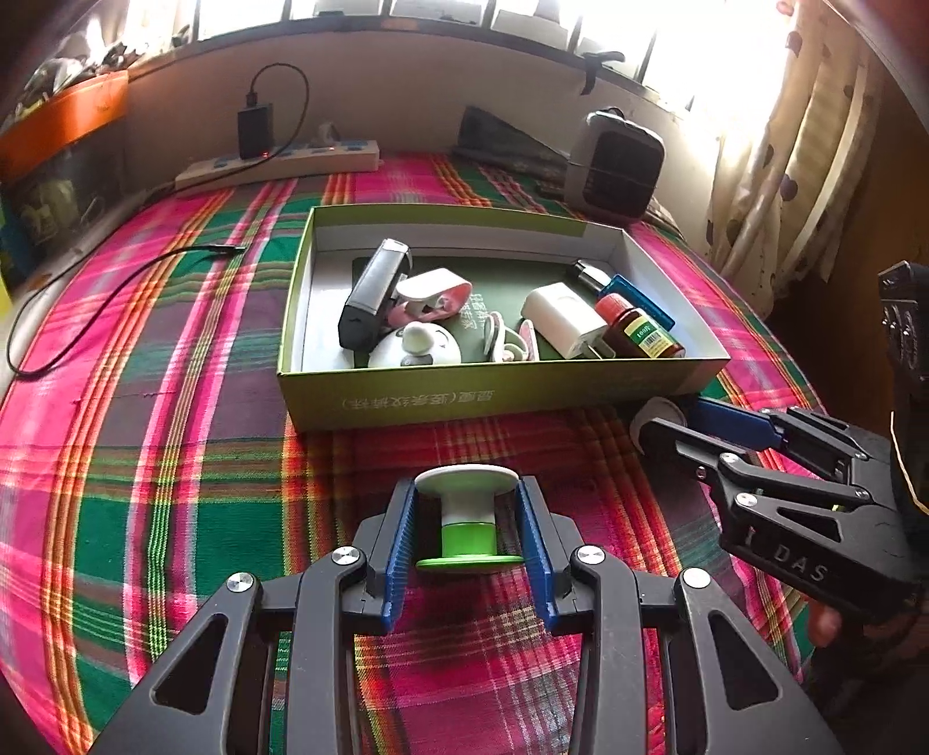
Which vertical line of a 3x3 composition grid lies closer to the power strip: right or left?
left
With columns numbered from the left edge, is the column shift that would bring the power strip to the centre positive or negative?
positive
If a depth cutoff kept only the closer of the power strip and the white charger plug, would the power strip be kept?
no
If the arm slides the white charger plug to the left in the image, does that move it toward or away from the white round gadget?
toward
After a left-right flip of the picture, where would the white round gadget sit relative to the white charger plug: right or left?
right
